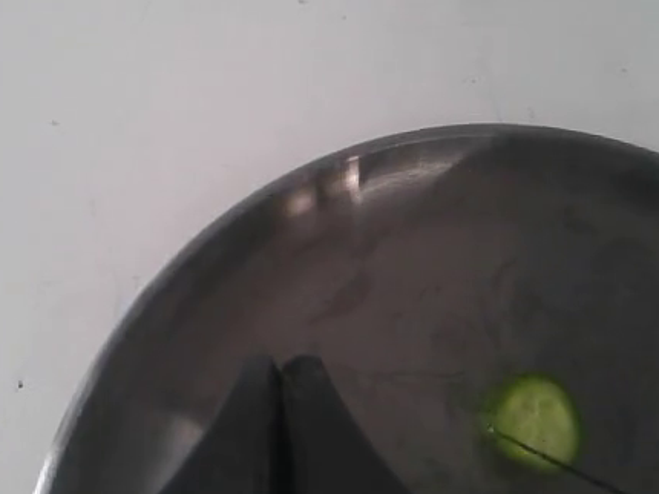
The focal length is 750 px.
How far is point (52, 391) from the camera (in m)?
0.209
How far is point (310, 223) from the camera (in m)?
0.226
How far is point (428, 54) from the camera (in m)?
0.259
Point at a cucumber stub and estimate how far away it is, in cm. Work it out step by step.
Position in the image: (529, 410)
Opposite edges: (494, 401), (578, 442)
Apparent size = √((578 − 494)² + (442 − 401)²) = 93 px
Actual size ≈ 2.5 cm
Distance from the camera = focal length × actual size / apparent size = 750 × 2.5 / 93 = 20.2 cm
